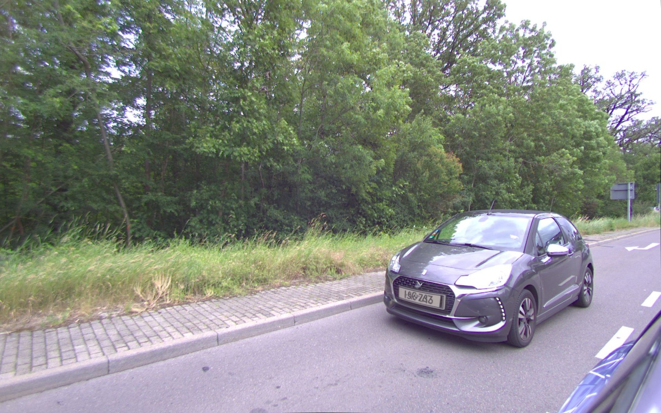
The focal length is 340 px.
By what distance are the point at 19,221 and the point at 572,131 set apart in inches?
1210

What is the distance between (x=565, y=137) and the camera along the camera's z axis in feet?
78.5

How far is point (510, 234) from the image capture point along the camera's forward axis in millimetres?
5670

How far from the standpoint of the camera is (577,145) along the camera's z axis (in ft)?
82.0

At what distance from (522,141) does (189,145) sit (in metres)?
26.1

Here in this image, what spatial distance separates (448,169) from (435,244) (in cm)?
1302

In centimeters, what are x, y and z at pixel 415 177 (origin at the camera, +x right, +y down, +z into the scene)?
(433, -118, 1653)

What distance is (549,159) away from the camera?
22265 millimetres

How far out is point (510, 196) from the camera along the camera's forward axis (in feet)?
70.5

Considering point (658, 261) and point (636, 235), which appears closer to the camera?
point (658, 261)

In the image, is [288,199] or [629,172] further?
[629,172]

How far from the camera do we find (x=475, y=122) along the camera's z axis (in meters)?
20.7

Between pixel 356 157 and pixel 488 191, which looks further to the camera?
pixel 488 191

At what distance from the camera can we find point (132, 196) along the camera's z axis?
38.0ft

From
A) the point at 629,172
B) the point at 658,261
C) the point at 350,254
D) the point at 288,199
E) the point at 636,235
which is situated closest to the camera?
the point at 350,254

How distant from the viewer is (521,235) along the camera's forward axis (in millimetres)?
4567

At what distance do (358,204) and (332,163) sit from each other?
7.91 feet

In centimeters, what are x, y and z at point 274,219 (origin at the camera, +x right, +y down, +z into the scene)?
(-196, 60, 1296)

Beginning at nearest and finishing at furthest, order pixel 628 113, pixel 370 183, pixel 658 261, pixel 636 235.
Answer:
pixel 658 261 → pixel 370 183 → pixel 636 235 → pixel 628 113

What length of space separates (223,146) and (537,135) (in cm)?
2191

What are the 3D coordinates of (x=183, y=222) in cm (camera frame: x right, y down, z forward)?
(-525, 69, 1261)

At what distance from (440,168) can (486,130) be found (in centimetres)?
605

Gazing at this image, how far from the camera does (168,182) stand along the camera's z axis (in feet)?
44.8
